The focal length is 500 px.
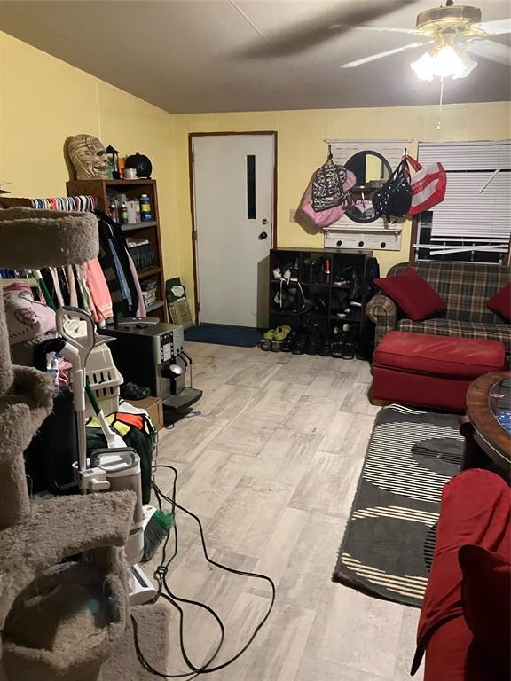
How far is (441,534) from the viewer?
1.60 m

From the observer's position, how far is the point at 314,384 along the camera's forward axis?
161 inches

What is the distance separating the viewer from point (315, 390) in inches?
156

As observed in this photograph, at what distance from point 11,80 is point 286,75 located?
1.85 meters

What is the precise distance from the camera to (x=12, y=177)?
3160mm

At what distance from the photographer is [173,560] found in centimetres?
214

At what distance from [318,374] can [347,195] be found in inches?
73.3

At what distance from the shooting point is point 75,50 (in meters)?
3.13

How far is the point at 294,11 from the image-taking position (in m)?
2.42

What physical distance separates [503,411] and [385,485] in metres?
0.71

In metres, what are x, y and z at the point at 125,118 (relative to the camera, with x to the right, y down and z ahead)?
(-1.12, -1.92, 4.29)

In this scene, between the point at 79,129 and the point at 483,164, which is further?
the point at 483,164

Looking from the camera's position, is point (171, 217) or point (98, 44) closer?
point (98, 44)

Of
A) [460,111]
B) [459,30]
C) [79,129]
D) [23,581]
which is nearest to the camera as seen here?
[23,581]

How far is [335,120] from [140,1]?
9.41 feet

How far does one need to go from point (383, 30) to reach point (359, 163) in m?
2.45

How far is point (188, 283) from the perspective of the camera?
575cm

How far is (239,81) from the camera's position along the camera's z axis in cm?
382

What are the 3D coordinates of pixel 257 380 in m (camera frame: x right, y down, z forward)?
(0.02, 0.34, 4.15)

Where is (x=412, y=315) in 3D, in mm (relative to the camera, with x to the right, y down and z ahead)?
(1292, -209, 4098)

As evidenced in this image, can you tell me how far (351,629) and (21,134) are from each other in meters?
3.30

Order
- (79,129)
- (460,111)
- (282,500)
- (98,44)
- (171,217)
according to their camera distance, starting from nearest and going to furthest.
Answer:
(282,500)
(98,44)
(79,129)
(460,111)
(171,217)

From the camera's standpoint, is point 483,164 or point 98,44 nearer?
point 98,44
